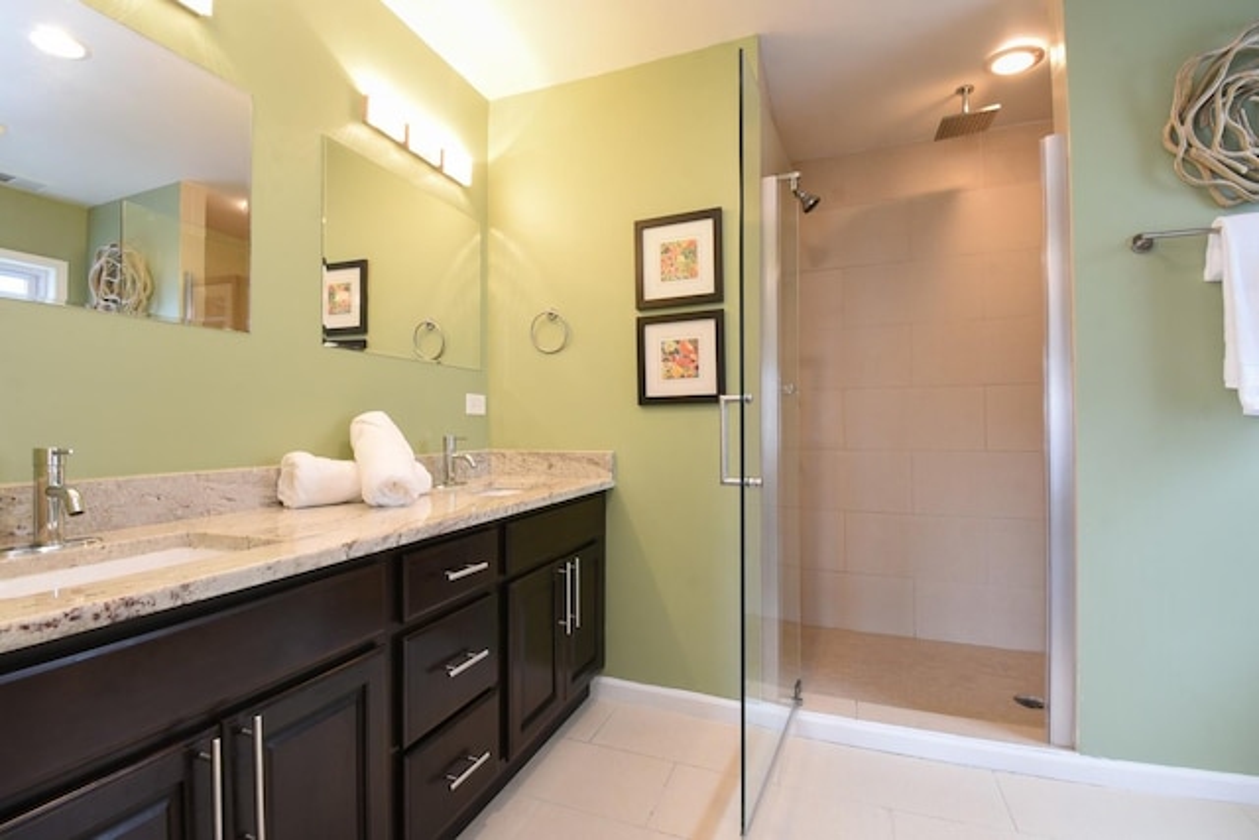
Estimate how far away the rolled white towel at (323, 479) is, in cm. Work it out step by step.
Endpoints: (276, 481), (360, 481)
Actual size ≈ 23.0 cm
Apparent size = 360 - 276 = 84 px
Focal length ≈ 530 px
Depth = focal length × actual size / apparent size = 530 × 23.0 / 84 = 145.1 cm
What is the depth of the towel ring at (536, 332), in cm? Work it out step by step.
Endpoints: (549, 309), (549, 356)
Actual size ≈ 20.1 cm
Apparent size = 356 - 309 = 47 px
Depth = focal length × actual size / apparent size = 530 × 20.1 / 47 = 226.7 cm
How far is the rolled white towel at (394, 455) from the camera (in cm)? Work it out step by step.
Endpoints: (381, 410), (381, 507)
Actual size ≈ 27.9 cm
Apparent size = 507 - 410 = 97 px
Depth = focal length × actual size / apparent size = 530 × 27.9 / 97 = 152.4 cm
